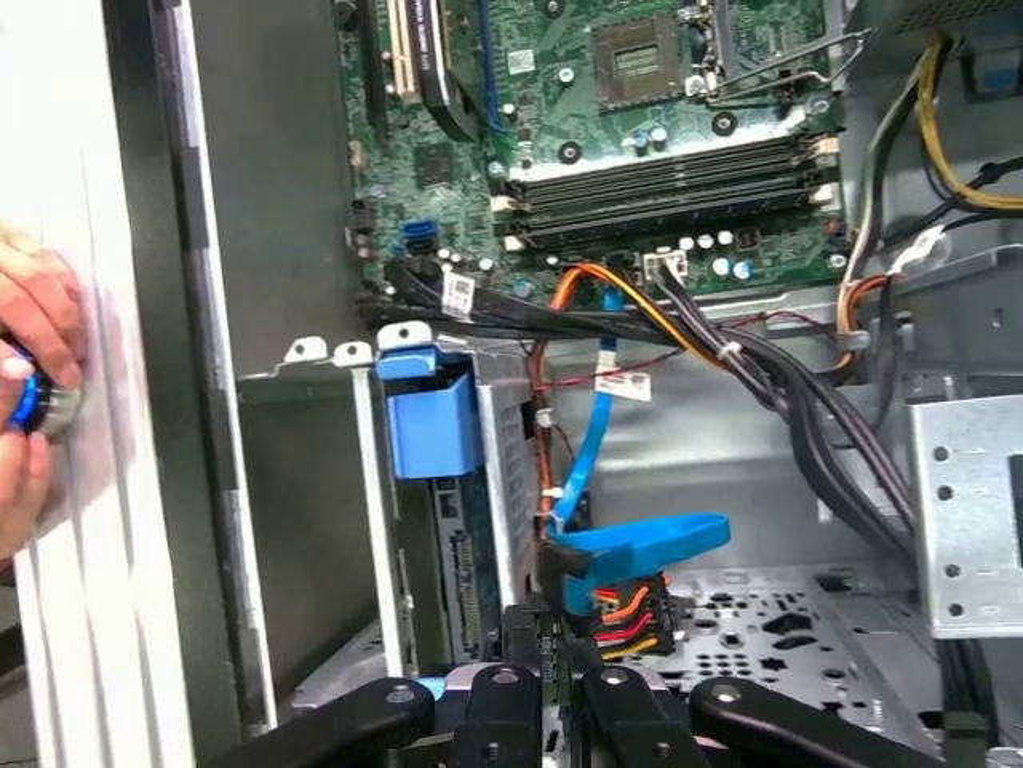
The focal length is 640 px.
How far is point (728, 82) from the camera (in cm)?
29.6
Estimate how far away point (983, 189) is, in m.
0.289
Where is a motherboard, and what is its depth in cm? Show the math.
Pixel: (534, 136)
Edge pixels: (350, 151), (836, 151)
Size in the image = 836 - 350 = 486 px
True size: about 24.2 cm
Depth = focal length * true size / size in the image = 640 * 24.2 / 486 = 31.9 cm
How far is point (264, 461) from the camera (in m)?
0.243
